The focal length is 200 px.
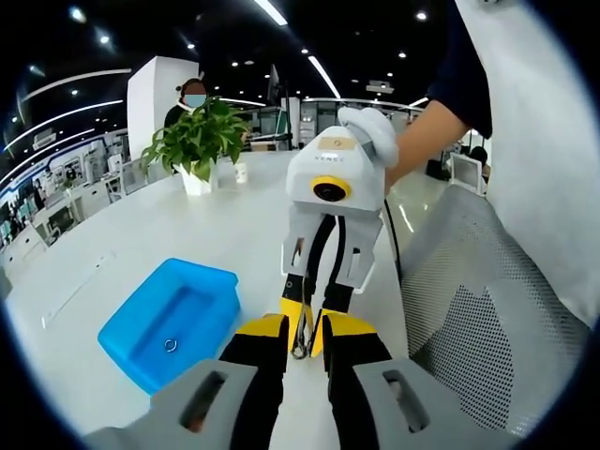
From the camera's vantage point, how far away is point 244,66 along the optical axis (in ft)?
10.075

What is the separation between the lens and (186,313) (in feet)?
0.681

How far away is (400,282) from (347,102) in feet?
19.421

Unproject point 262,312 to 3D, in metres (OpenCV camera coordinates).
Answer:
(-0.051, 0.107, 0.225)

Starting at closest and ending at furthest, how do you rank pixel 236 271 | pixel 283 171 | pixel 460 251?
pixel 460 251 → pixel 236 271 → pixel 283 171

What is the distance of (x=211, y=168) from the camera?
570 millimetres

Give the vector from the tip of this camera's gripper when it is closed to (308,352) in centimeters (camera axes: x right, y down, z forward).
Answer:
(0.1, 4.9, 2.9)

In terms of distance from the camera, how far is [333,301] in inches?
5.82

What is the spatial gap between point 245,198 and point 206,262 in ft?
1.036

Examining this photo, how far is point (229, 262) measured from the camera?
31.1cm

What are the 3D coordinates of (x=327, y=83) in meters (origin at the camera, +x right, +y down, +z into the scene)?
(0.649, -3.875, 4.367)

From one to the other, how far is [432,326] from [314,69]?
5177 mm

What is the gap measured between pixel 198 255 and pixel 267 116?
5.807 meters

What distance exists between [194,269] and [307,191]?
182 mm

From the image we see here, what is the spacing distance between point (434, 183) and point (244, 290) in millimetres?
4997

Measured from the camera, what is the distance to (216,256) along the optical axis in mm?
324

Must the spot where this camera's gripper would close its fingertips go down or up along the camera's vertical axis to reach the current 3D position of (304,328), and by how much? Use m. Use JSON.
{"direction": "down", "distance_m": 0.027}

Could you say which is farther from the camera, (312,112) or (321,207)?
(312,112)

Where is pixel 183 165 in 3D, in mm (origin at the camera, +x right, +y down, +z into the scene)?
(-369, -185, 506)

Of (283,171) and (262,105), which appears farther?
(262,105)

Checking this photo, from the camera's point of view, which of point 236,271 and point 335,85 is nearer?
point 236,271

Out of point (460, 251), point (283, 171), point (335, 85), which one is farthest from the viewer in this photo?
point (335, 85)

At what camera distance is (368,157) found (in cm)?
12.9

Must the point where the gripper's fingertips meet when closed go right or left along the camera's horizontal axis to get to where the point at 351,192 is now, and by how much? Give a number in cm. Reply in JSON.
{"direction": "right", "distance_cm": 2.8}

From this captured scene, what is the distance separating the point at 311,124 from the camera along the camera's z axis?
5210mm

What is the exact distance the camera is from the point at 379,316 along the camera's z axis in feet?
0.699

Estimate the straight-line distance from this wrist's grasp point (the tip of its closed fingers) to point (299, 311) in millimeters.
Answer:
40
